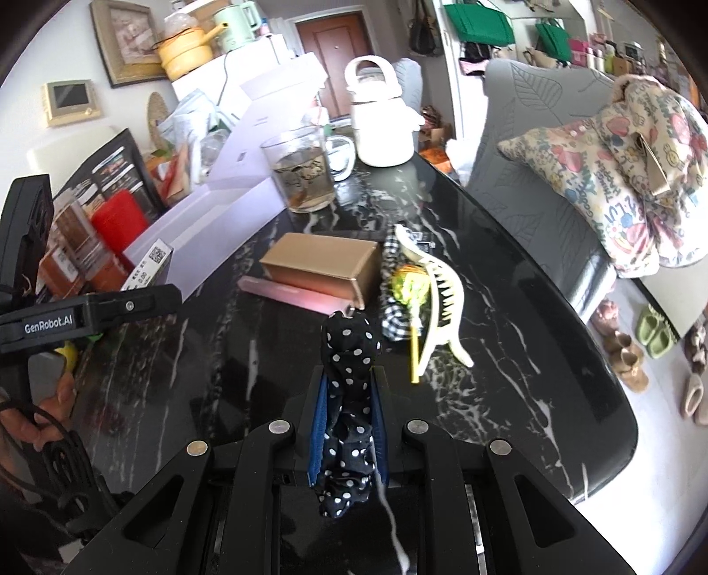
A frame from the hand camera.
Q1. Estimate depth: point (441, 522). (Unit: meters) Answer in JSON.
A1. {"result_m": 0.039}

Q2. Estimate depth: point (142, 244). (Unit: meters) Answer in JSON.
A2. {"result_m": 0.391}

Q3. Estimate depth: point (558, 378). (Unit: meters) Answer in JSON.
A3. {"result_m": 0.140}

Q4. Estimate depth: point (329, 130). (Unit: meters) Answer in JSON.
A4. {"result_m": 0.508}

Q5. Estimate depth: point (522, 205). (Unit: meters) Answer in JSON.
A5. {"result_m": 0.375}

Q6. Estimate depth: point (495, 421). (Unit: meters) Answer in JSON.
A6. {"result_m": 0.138}

